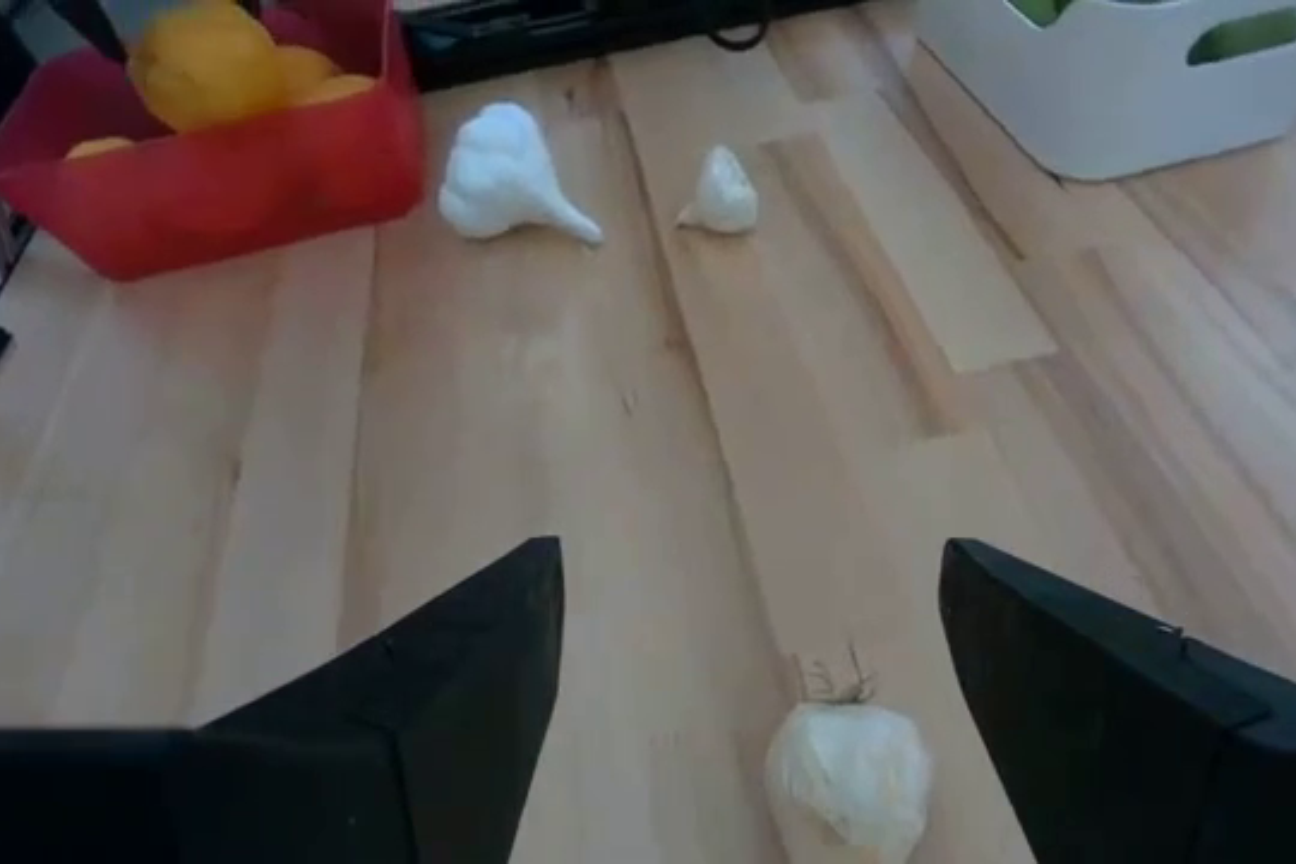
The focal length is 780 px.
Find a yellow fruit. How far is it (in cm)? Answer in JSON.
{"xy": [205, 63], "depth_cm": 33.3}
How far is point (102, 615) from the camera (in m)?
0.269
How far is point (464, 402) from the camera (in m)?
0.312
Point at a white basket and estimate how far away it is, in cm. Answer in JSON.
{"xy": [1090, 85], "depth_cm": 31.8}
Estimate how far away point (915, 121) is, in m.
0.398
